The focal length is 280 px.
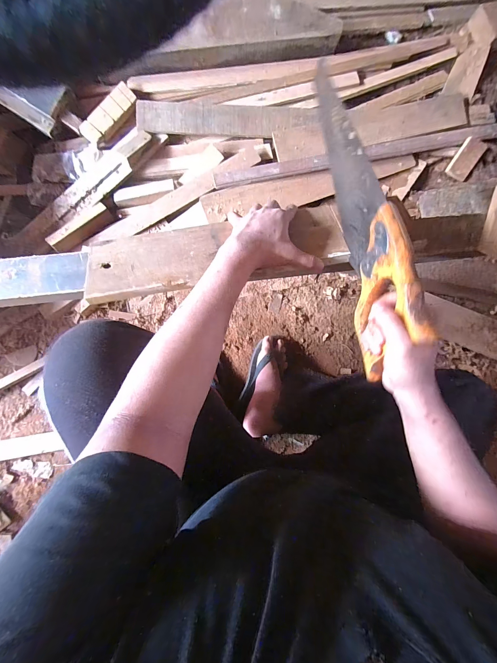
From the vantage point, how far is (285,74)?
31.30 inches

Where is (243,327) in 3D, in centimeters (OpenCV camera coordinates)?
(-1.4, -1.2, 75.6)

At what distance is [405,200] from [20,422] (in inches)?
49.65

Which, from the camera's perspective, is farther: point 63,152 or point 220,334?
point 63,152

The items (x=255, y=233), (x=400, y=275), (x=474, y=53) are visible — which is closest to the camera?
(x=400, y=275)

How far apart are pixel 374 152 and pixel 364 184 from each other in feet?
1.77

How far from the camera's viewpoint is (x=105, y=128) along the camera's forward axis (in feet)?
2.49

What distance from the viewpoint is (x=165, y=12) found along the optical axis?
711mm

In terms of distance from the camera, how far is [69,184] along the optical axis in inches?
30.40

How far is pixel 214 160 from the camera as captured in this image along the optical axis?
767mm

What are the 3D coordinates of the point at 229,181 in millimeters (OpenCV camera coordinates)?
(-52, -406, 753)

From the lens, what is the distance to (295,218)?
45.8 centimetres

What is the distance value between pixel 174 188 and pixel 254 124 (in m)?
0.29

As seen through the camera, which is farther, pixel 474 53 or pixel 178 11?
pixel 474 53

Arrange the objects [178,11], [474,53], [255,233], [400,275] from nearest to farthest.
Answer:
[400,275]
[255,233]
[178,11]
[474,53]

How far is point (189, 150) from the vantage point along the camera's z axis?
0.78 metres

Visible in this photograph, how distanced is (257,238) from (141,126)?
26.02 inches

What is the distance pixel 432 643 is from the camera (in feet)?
0.54

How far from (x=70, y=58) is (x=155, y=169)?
1.025ft

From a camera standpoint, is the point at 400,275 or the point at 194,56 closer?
the point at 400,275

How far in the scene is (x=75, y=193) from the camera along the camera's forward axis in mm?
764

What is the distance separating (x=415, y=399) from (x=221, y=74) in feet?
3.20

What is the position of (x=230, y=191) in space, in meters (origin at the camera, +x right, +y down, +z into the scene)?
(-0.047, -0.379, 0.750)
